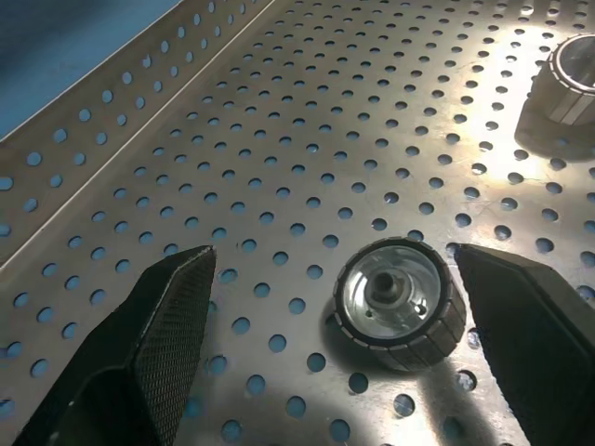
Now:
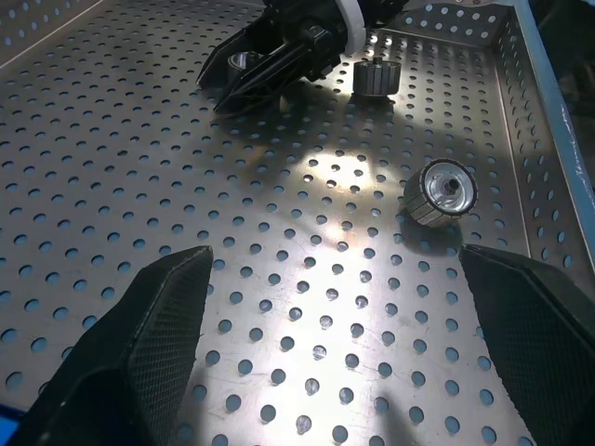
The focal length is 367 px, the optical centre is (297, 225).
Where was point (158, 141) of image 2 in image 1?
[426, 200]
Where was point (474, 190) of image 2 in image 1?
out of view
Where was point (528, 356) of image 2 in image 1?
on the gripper
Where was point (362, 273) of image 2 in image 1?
out of view
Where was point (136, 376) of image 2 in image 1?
on the gripper
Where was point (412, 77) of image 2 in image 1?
out of view
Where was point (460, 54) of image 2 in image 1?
out of view
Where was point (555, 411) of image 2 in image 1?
on the gripper
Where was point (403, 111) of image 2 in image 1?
out of view
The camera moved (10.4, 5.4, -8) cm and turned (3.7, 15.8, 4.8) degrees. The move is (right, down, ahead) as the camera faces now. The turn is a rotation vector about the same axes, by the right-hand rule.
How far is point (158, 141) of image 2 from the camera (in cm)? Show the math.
Same point in image 1: (426, 200)
Lens distortion: small
Without the rotation = (426, 200) rotated by (-3.7, -15.8, -4.8) degrees = (318, 219)
Parallax in x = 318 - 158 = 160 px
Pixels from centre = 318 - 297 = 21 px
Depth = (focal length · move right - pixels from centre · move ahead) / parallax = (367 · 10.4 - 21 · (-8)) / 160 = (3816.8 - (-168)) / 160 = 3984.8 / 160 = 24.9 cm
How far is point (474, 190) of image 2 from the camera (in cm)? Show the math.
Same point in image 1: out of view, so can't triangulate
Estimated depth ≈ 20.4 cm
